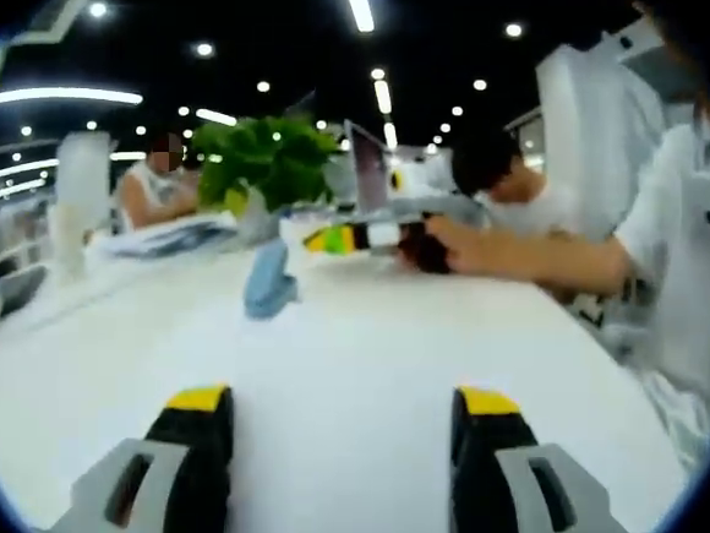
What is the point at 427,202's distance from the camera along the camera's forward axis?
28.6cm

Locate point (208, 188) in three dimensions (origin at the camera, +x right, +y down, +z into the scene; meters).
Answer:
(-0.294, -0.158, 0.449)

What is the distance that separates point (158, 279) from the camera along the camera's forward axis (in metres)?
0.268

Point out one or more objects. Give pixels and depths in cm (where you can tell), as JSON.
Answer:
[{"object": "worktop", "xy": [34, 322]}, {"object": "seated person", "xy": [157, 194]}, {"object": "white paper", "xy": [383, 234], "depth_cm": 27.2}]

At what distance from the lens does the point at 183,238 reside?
0.407 metres

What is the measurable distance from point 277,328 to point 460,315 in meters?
0.152

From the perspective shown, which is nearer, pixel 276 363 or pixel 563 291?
pixel 276 363

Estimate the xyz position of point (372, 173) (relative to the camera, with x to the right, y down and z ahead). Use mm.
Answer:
(48, -251, 672)

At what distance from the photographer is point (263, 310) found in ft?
0.602

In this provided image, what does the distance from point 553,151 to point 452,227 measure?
292.8cm

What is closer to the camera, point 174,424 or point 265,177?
point 174,424

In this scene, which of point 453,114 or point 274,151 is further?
point 453,114

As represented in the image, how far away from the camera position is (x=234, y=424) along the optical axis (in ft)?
0.314

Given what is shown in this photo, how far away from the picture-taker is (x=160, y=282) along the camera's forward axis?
0.853ft

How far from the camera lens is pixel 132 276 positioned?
0.277m

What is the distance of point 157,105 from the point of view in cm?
301.6

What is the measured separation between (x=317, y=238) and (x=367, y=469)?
238mm

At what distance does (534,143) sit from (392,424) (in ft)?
17.210
